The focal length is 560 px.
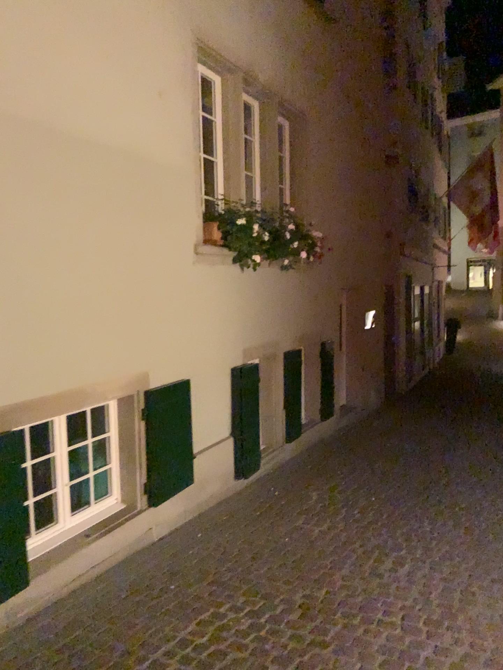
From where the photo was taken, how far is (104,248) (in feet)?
11.7

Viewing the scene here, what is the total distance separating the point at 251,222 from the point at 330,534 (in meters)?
2.61

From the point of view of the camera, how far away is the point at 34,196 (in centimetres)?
300

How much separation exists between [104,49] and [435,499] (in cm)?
419

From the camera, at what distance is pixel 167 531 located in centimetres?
411

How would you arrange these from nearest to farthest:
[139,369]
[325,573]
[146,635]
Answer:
[146,635] < [325,573] < [139,369]

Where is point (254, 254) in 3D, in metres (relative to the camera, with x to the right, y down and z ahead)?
(0.03, -0.63, 4.77)

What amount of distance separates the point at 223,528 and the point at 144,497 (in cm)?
66

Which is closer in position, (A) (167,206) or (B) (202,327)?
(A) (167,206)

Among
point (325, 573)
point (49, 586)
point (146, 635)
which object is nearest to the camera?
point (146, 635)

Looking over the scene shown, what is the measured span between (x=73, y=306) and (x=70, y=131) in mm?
1020

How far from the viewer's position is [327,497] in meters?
4.80

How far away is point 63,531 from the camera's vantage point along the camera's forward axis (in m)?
3.43

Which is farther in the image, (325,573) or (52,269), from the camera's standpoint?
(325,573)

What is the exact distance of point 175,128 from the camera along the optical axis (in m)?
4.25

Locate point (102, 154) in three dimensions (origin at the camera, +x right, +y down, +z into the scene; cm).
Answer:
(-93, -109, 350)

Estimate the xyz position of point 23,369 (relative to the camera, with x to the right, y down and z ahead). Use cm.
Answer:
(-121, 22, 299)

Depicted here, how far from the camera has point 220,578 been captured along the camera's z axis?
341 centimetres

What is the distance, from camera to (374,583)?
3.35m

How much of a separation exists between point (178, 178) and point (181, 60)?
899mm

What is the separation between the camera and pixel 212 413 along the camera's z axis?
491 cm

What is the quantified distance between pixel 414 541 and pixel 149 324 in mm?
2428

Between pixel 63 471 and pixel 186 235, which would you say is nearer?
pixel 63 471
